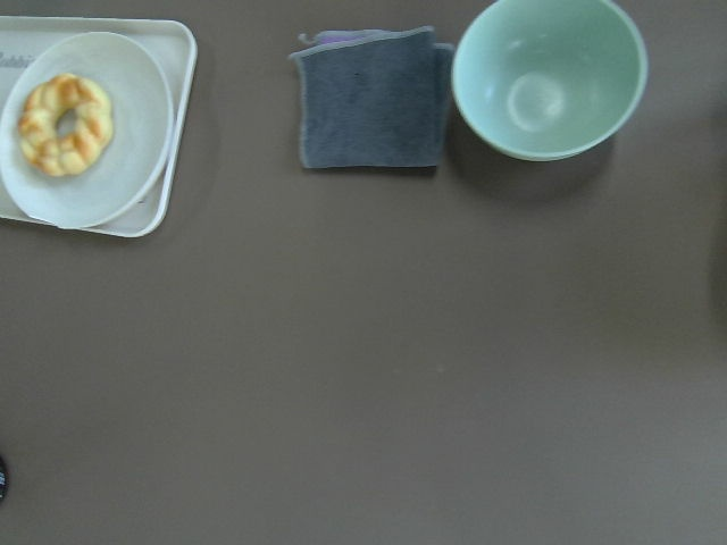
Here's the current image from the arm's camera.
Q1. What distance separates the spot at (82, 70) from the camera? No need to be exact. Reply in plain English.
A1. Somewhere near 0.54 meters.

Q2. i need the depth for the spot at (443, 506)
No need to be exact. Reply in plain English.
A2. It's 0.42 meters away.

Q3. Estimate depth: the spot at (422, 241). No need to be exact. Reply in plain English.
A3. 0.45 meters, roughly.

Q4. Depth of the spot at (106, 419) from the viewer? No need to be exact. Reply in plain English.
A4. Estimated at 0.49 meters.

